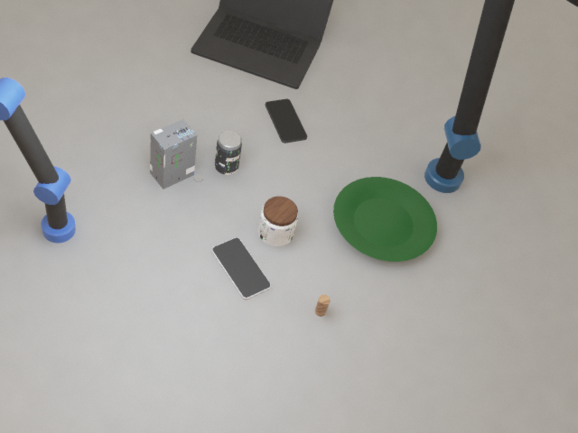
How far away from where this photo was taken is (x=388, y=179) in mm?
2005

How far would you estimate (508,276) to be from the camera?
1.899m

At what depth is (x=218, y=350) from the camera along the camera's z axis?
1662mm

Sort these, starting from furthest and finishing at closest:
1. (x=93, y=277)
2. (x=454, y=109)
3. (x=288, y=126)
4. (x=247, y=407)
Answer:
(x=454, y=109)
(x=288, y=126)
(x=93, y=277)
(x=247, y=407)

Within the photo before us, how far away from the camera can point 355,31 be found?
7.851ft

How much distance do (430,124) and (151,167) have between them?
2.643 feet

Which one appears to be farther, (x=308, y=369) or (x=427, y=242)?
(x=427, y=242)

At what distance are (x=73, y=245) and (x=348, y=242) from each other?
0.645 meters

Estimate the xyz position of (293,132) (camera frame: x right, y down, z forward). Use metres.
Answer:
(0.011, -0.228, 2.079)

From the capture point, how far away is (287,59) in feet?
7.367

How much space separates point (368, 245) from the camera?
188.1 cm

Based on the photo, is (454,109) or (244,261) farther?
(454,109)

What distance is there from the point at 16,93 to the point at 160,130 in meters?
0.411

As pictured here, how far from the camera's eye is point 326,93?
2203 mm

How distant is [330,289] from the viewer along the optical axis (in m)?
1.800

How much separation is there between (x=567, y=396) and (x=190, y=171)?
1.031 metres

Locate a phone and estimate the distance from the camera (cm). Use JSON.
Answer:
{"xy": [285, 121], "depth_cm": 210.0}

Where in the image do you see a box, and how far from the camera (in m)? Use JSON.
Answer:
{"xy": [172, 153], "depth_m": 1.823}

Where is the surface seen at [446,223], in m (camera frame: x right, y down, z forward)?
(0.404, 0.017, 1.974)
